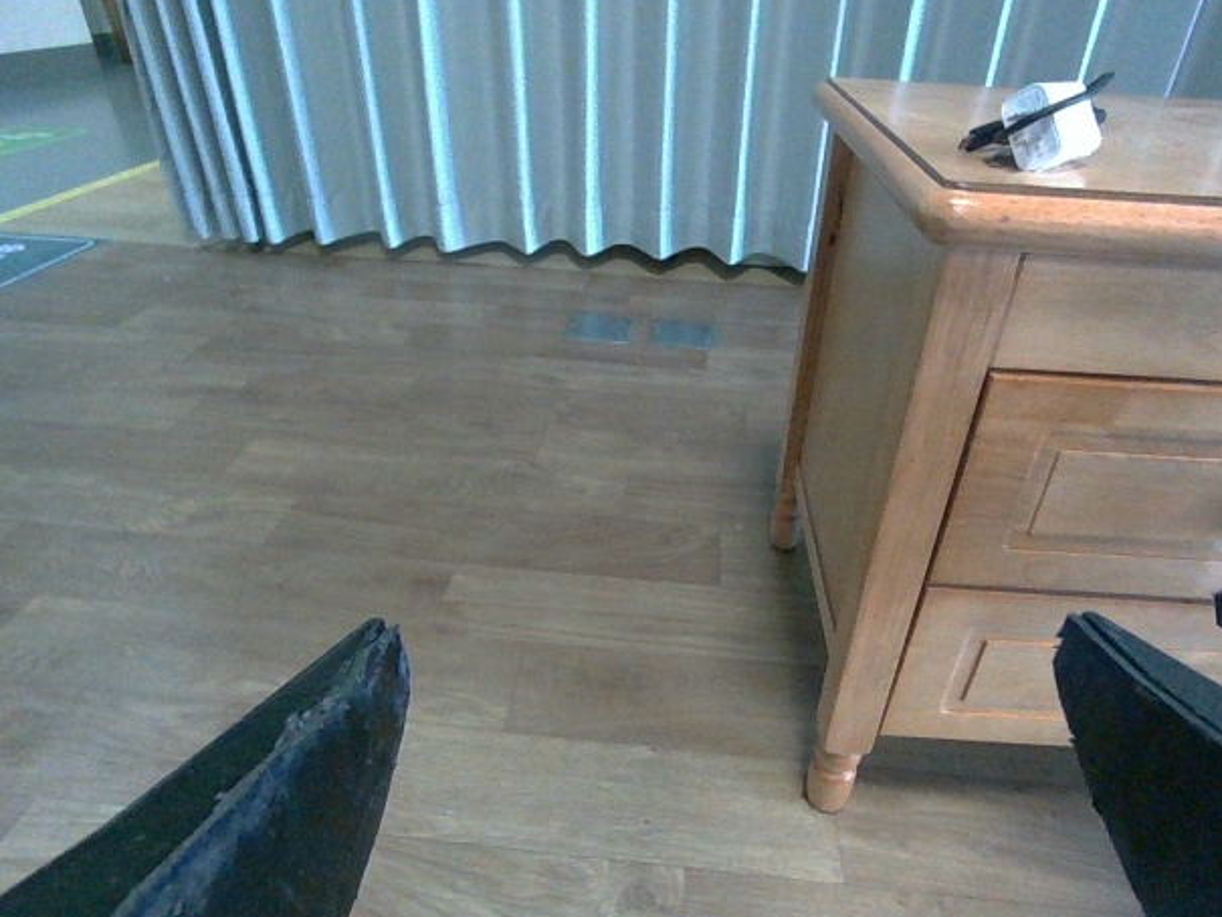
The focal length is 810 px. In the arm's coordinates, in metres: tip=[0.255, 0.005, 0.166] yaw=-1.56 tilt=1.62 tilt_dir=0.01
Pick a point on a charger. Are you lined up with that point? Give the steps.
Charger: pixel (1051, 126)
Going straight down, the gripper lands: below the image
Gap right in the image ≈ 0.184 m
Gap up in the image ≈ 0.336 m
Image right, in the arm's axes = (cos(yaw), sin(yaw)) = (cos(-1.56), sin(-1.56)) = (0.011, -1.000)
Image up, in the arm's axes = (-sin(yaw), cos(yaw)) = (1.000, 0.011)
Move = gap right · image right + gap up · image up = 0.184 · (0.011, -1.000) + 0.336 · (1.000, 0.011) = (0.338, -0.180) m
Goal = tip + move = (0.255, 0.005) + (0.338, -0.180) = (0.593, -0.175) m
Distance to move = √(0.338² + (-0.180)²) = 0.383 m
Lined up (within 0.02 m)? 0.383 ≥ 0.02, so no
